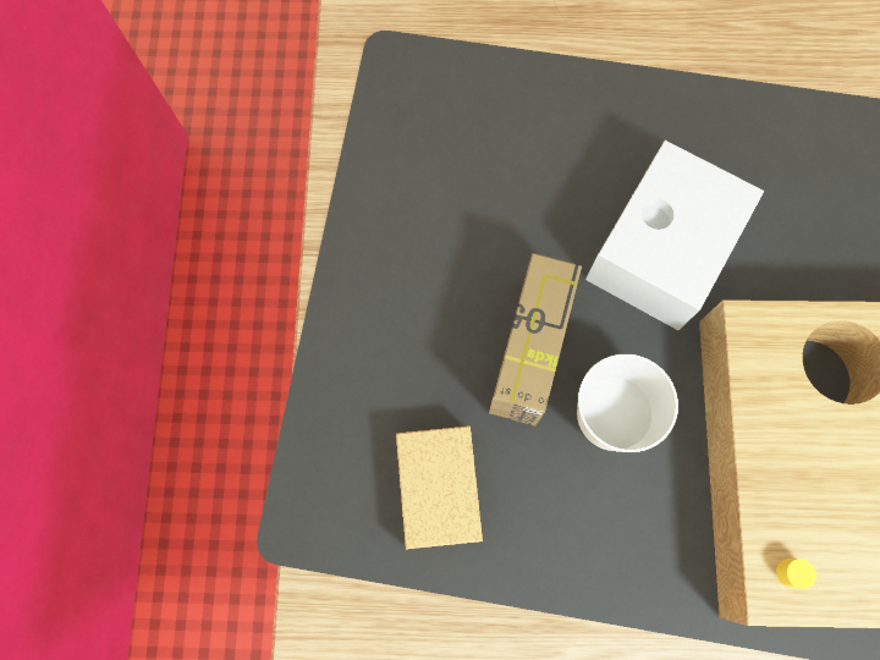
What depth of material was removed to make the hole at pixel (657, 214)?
Approx. 11 mm
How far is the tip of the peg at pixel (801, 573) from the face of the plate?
Approx. 14 mm
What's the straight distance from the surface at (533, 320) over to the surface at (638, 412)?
Approx. 91 mm
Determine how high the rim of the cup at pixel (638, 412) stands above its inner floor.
Approx. 36 mm
